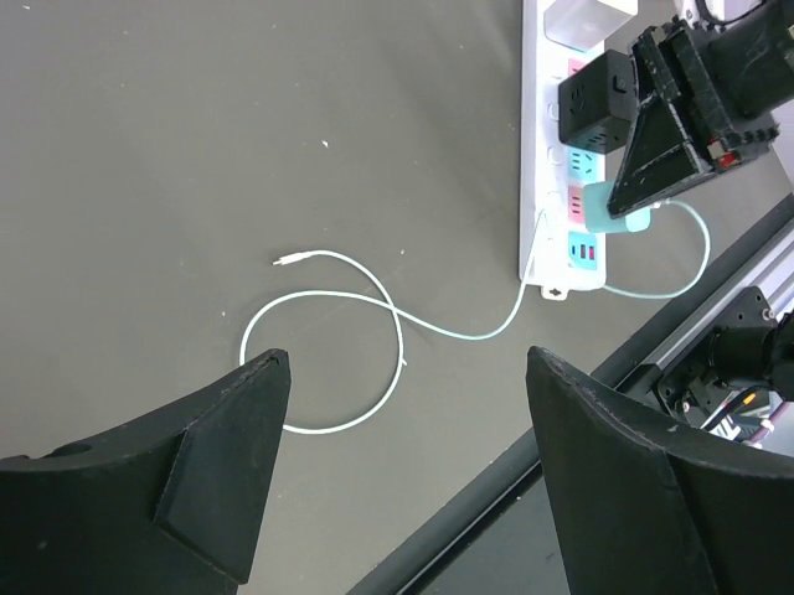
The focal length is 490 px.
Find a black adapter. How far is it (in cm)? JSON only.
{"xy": [597, 99], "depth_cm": 39.5}
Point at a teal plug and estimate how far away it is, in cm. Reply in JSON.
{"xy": [599, 222], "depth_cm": 38.8}
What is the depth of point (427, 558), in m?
0.390
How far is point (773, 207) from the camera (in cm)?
59.2
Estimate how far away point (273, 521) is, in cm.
34.7
